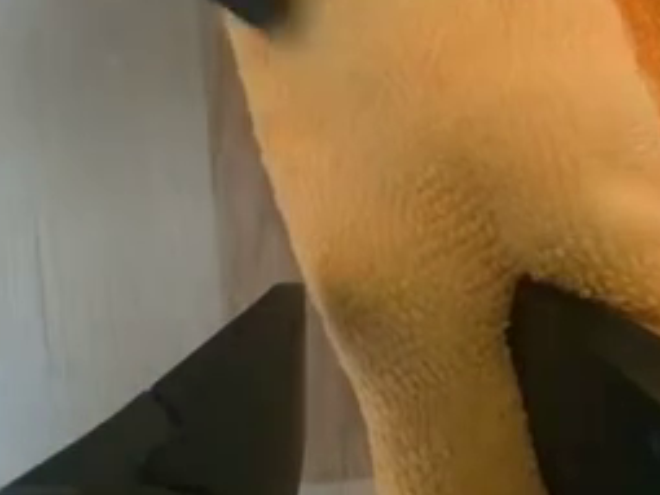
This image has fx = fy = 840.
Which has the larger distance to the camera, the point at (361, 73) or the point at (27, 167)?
point at (27, 167)

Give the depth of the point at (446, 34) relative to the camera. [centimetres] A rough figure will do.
11

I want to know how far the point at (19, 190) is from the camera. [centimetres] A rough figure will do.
13

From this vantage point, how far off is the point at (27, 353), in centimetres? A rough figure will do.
13

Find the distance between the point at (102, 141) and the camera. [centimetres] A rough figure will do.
13

